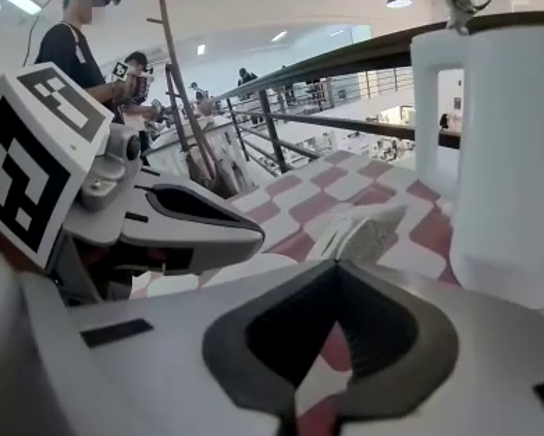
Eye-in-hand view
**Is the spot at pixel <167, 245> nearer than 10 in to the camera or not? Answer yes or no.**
yes

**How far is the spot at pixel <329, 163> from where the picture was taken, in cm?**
51.4 cm

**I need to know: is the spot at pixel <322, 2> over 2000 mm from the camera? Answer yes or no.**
yes

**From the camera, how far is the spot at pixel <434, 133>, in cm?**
16.3 cm

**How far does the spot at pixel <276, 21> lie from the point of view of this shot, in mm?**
3027 mm

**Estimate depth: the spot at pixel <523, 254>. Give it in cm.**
9.3 cm

